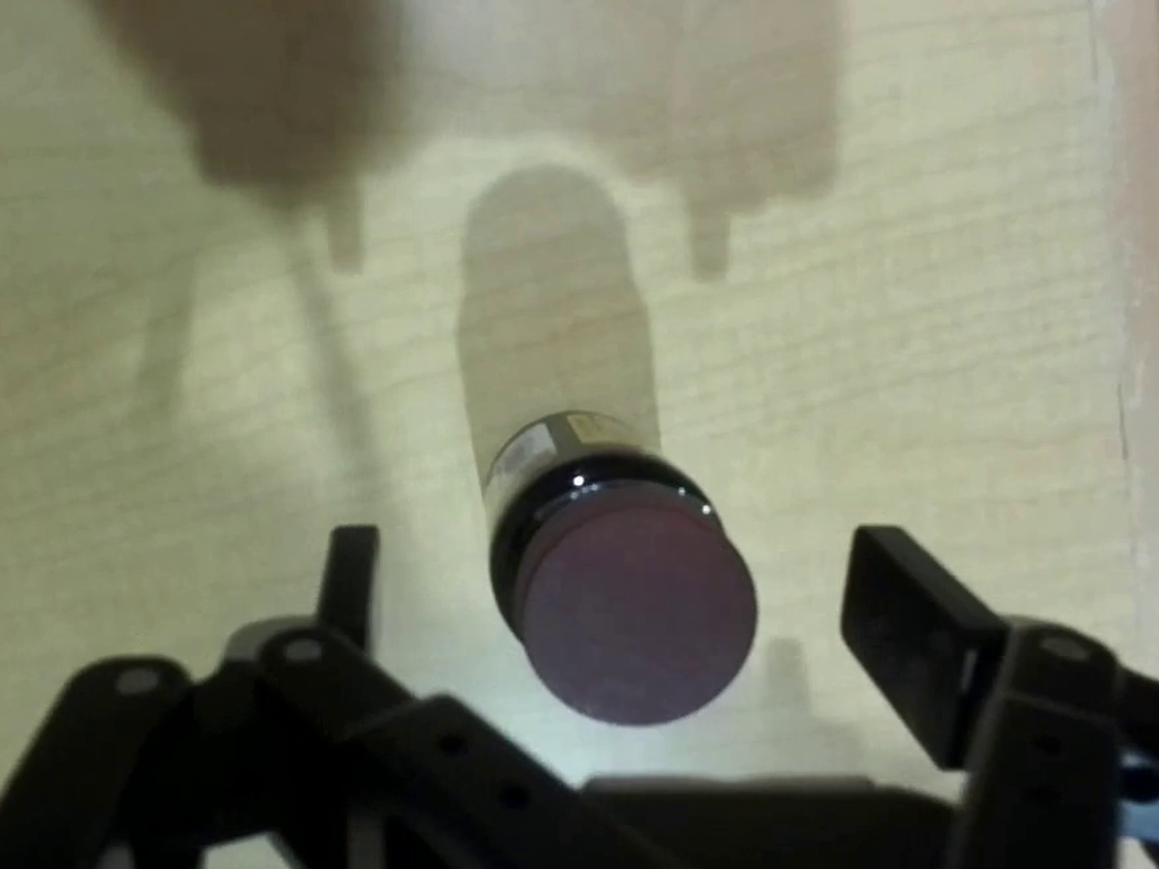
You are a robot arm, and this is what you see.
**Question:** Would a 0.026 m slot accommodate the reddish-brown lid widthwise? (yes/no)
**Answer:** No.

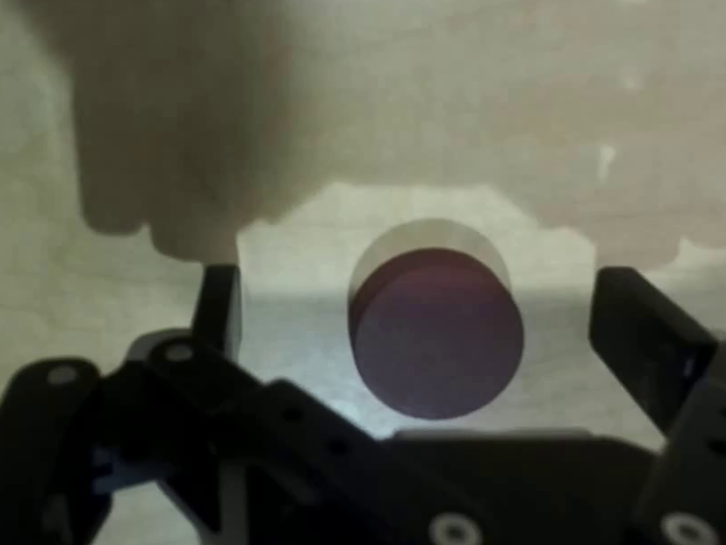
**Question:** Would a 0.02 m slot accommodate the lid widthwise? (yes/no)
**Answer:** No.

